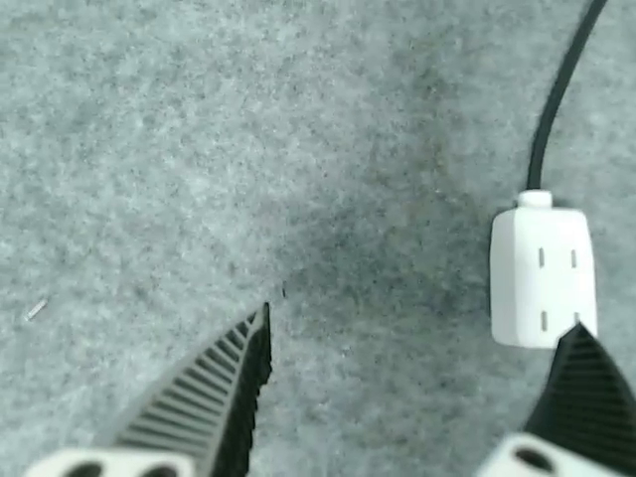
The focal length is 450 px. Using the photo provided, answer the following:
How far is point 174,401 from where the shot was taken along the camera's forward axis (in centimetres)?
8.4

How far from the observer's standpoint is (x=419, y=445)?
0.555ft

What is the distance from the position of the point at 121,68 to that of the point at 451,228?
0.443 feet

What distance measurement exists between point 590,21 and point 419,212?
4.13 inches

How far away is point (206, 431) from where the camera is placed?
77 millimetres

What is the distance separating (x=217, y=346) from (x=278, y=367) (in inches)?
2.72

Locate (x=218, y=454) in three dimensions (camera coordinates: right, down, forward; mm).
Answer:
(-16, 36, 74)

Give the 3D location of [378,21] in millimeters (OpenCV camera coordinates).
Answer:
(24, -83, 172)

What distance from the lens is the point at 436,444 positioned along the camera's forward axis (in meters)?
0.17

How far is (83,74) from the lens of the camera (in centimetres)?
16.1

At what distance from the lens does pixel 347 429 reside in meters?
0.17

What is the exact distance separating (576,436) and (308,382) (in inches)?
4.00

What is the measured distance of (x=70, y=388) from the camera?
158 millimetres

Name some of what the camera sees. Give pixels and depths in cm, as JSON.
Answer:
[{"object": "socket", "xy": [542, 287], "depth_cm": 15.4}]

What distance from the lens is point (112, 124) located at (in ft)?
0.53
